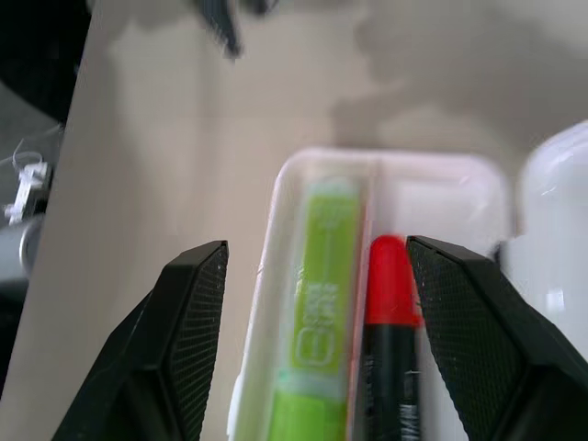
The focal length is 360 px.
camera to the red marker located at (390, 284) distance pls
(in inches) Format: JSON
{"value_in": 5.1}
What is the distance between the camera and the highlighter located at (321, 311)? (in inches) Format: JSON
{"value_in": 5.1}
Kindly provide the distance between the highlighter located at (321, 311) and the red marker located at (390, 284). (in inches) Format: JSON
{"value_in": 1.0}
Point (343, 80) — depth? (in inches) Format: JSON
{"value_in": 6.6}
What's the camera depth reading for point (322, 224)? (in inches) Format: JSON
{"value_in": 5.5}
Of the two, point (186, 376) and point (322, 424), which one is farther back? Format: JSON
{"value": "point (322, 424)"}
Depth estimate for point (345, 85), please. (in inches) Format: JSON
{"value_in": 6.5}
